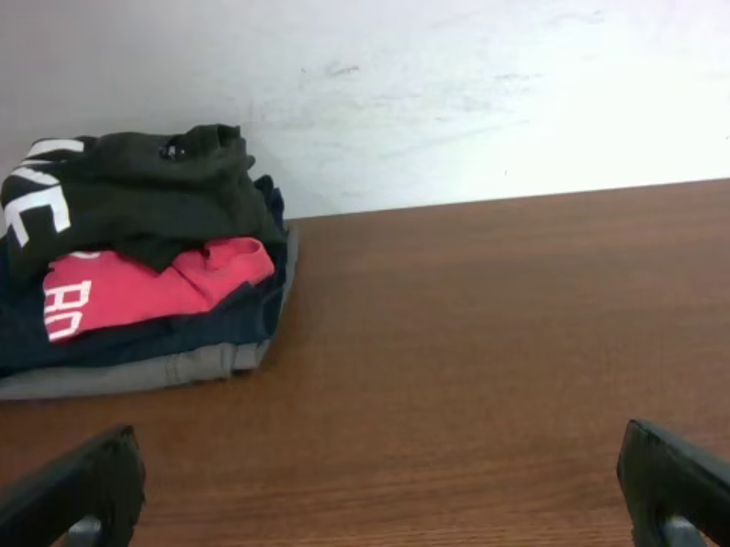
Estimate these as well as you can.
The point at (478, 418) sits 315 mm from the camera.
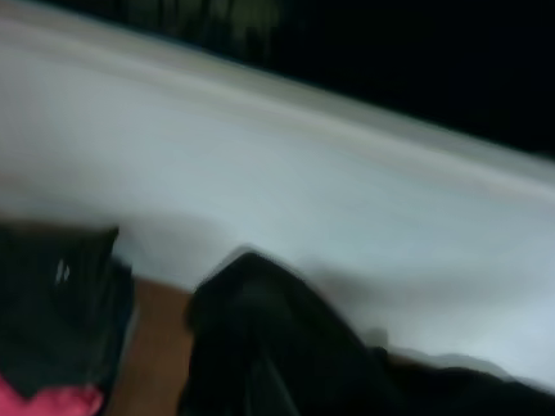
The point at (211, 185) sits 536 mm from the camera.
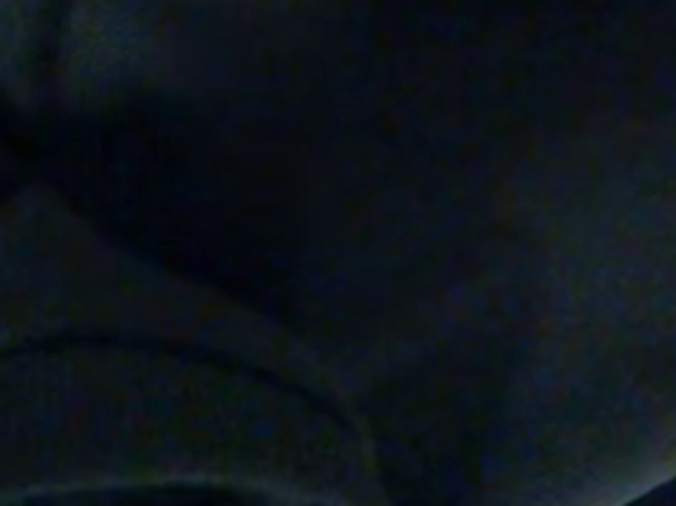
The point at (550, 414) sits 143 mm from the camera.
